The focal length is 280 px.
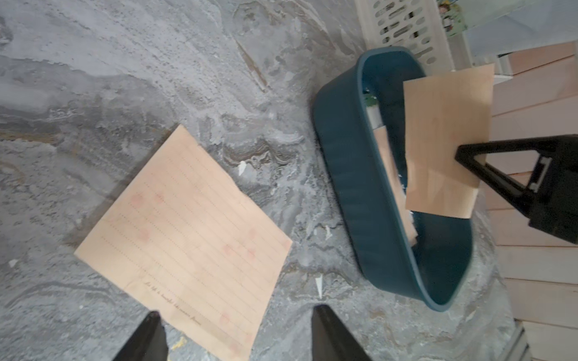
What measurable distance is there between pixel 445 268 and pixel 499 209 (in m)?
0.406

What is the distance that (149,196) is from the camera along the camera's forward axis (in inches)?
6.79

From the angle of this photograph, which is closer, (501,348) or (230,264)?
(230,264)

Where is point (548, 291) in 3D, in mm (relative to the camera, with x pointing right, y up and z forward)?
(480, -192, 642)

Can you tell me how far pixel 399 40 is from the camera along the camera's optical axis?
1.245 feet

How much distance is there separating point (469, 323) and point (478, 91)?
1.177 ft

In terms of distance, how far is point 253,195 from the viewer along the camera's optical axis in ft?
0.776

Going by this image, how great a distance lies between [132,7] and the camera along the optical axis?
0.591 feet

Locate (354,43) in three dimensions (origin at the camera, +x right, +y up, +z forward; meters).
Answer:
(0.084, 0.173, 0.386)

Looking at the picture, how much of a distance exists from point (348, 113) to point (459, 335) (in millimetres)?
382

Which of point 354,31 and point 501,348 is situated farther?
point 501,348

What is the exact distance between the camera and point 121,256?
156 millimetres

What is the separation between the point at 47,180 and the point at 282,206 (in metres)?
0.179

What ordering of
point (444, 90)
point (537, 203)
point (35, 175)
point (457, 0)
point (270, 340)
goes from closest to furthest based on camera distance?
point (35, 175) < point (270, 340) < point (537, 203) < point (444, 90) < point (457, 0)

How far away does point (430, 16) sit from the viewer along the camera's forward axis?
1.161ft

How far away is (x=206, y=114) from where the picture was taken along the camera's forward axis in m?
0.214

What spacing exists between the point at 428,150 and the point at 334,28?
17.7 cm

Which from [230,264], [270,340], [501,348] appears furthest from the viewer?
[501,348]

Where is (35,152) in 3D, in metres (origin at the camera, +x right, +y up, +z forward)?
(-0.142, 0.014, 0.133)

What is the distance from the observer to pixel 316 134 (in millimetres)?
305

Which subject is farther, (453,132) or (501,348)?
(501,348)

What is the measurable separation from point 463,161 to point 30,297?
1.175 ft

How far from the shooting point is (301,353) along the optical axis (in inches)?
9.91
